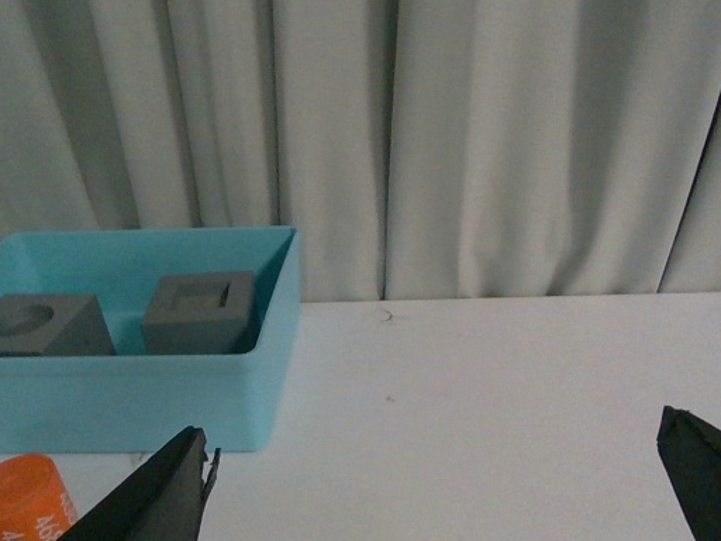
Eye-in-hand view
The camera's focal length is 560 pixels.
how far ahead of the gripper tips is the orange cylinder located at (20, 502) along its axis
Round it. About 15 centimetres along the axis.
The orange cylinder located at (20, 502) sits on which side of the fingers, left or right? Easy: left.
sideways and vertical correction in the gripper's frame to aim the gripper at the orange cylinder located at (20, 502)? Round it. Go 21 centimetres to the left and 20 centimetres down.
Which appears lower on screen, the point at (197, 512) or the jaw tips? In the shot, the point at (197, 512) appears lower than the jaw tips.
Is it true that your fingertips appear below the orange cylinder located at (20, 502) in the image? No.
